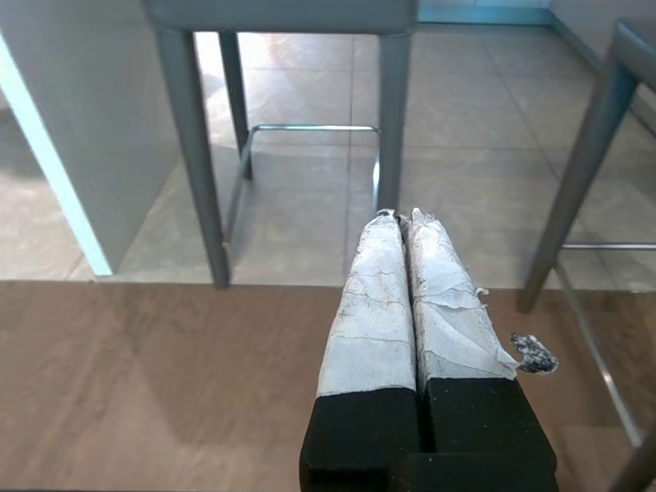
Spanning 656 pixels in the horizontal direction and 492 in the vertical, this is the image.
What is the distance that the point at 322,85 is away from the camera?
1800 mm

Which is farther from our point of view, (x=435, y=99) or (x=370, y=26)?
(x=435, y=99)

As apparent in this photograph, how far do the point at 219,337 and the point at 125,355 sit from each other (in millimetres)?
172

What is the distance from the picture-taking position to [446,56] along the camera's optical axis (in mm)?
1987

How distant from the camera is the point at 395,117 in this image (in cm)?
73.4

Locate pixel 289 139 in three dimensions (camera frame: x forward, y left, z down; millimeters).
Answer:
(1491, 116, -335)

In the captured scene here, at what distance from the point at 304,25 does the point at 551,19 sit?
209.5 cm

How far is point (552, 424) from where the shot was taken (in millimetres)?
771

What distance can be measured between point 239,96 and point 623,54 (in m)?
0.835

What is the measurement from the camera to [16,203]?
1.260 m

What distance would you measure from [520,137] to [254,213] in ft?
2.906

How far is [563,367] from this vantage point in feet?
2.799

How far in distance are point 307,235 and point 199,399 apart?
1.524 feet

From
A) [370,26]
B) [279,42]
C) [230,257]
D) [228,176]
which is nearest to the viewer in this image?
[370,26]

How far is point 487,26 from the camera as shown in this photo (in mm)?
2268

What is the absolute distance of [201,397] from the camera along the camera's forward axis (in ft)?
2.712

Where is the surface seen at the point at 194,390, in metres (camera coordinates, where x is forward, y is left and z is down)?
(0.839, 0.234, 0.255)

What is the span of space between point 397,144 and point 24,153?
48.29 inches

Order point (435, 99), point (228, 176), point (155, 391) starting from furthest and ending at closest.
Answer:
point (435, 99) > point (228, 176) > point (155, 391)

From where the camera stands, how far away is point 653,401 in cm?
78.5

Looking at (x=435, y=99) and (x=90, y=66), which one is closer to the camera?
(x=90, y=66)

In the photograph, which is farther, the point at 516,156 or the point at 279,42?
the point at 279,42

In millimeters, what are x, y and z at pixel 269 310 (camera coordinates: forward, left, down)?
(969, 117, 131)
